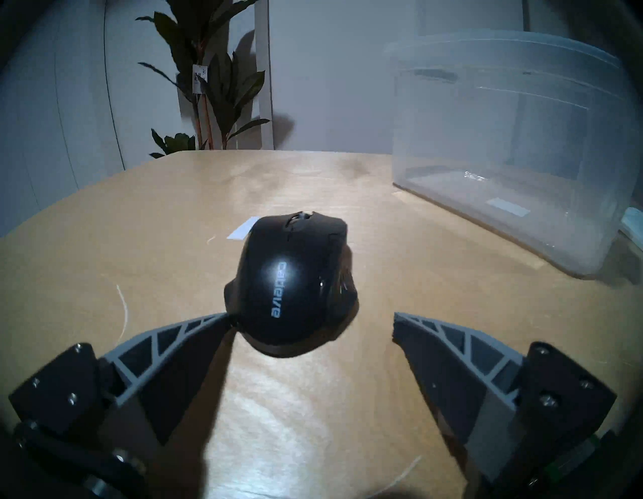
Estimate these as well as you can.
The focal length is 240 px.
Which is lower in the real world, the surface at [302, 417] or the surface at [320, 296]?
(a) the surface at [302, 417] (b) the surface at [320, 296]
(a) the surface at [302, 417]
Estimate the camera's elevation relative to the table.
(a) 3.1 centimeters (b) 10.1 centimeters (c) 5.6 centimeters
(b) 10.1 centimeters
